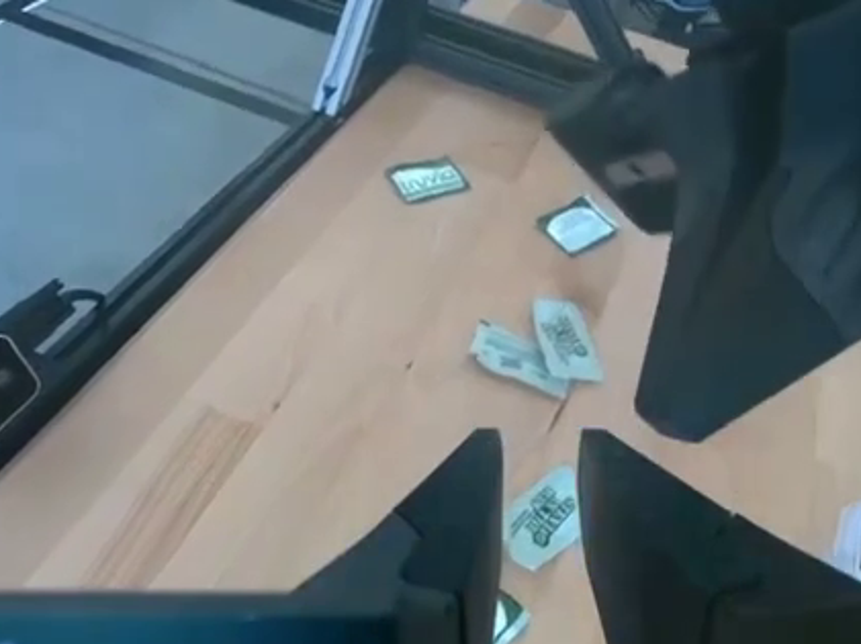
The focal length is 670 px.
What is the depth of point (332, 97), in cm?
51.1
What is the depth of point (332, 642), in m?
0.035
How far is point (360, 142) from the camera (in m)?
0.496
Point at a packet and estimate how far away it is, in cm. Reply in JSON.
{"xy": [542, 510], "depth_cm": 33.5}
